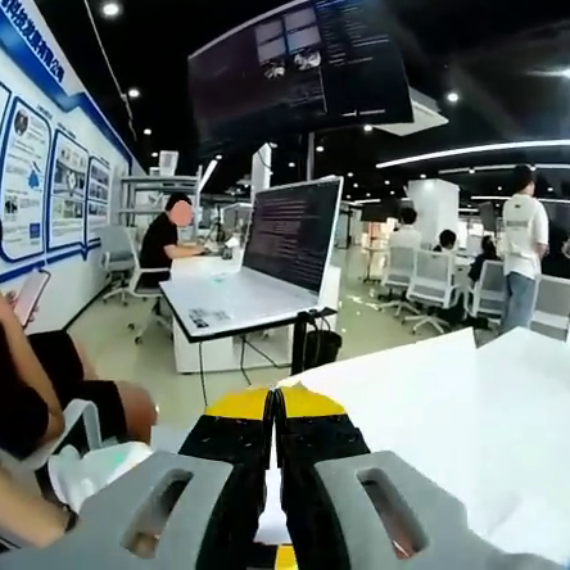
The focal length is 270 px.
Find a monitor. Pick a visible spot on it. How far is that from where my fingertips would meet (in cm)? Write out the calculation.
Where the fingertips would meet: at (295, 375), depth: about 12.8 cm
Monitor: at (293, 216), depth: about 59.6 cm
Forward = object depth - fingertip depth = 59.6 - 12.8 = 46.8 cm
Right of the fingertips: about 3.5 cm
Down from the fingertips: about -16.5 cm
Straight-line distance = sqrt(forward^2 + right^2 + down^2) = sqrt(46.8^2 + 3.5^2 + (-16.5)^2) = 49.7 cm
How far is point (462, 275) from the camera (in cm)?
243.0
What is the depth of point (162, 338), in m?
2.31
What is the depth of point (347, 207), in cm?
492.2
